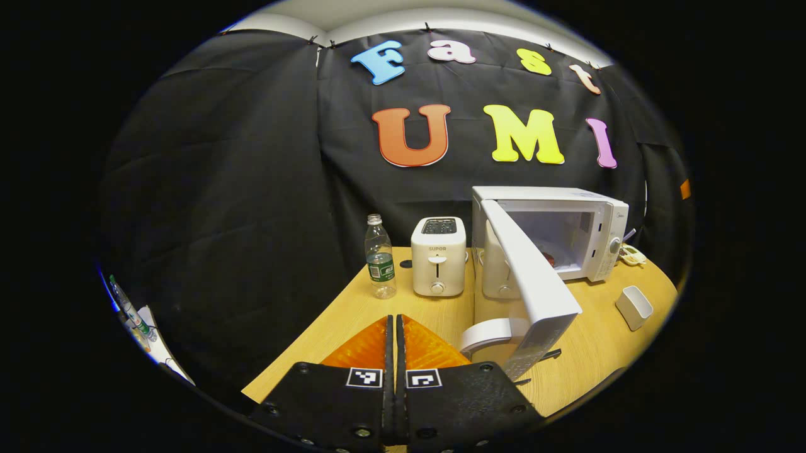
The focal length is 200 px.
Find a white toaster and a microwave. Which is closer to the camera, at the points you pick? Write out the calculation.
White toaster: pixel (437, 236), depth ≈ 39.7 cm
Microwave: pixel (521, 321), depth ≈ 8.6 cm
Depths: 8.6 < 39.7
Answer: microwave
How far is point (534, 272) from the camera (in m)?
0.11
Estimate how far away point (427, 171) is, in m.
0.70
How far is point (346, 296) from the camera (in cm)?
44.7
